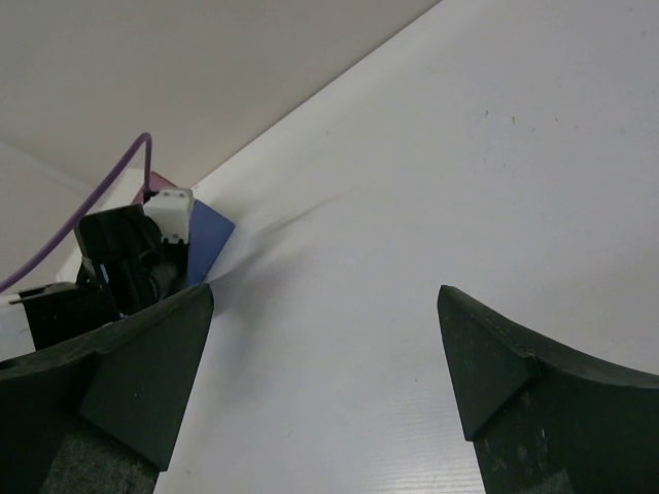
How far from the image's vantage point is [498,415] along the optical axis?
93mm

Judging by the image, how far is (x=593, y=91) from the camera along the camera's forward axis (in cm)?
35.3

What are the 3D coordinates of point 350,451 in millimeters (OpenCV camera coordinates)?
(10, 174, 336)

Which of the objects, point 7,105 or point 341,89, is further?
point 7,105

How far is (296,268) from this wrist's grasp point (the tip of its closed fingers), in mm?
369

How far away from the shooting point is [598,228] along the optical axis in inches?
11.49

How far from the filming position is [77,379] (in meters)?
0.074

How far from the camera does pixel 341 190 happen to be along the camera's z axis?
535 mm

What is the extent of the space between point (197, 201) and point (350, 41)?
1.226ft

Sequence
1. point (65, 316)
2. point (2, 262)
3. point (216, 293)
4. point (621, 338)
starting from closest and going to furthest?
point (621, 338), point (65, 316), point (216, 293), point (2, 262)

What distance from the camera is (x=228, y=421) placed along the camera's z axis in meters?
0.457

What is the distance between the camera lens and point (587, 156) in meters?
0.326

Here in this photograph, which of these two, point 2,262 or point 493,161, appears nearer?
point 493,161

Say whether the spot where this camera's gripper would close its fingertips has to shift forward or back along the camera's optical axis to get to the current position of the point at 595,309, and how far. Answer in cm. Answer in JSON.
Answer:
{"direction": "forward", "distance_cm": 11.8}

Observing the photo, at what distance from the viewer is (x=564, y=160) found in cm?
33.8

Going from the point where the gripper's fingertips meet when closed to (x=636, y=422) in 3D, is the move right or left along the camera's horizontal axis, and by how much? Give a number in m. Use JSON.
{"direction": "right", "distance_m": 0.044}

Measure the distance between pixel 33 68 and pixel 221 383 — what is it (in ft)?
2.231

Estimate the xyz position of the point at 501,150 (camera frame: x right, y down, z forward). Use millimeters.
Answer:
(157, -90, 388)

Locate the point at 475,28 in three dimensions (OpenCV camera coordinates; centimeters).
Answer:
(17.8, -28.2, 52.3)

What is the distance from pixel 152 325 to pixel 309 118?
66.2 cm

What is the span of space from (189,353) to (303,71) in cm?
69.9

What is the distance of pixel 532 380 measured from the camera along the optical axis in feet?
0.252

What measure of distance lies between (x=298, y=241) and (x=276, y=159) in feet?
0.779

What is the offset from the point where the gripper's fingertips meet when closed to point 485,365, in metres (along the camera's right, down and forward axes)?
(0.043, 0.012, -0.047)

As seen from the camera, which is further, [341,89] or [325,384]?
[341,89]

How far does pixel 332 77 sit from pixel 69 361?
2.436 feet

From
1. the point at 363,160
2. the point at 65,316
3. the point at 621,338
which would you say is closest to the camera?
the point at 621,338
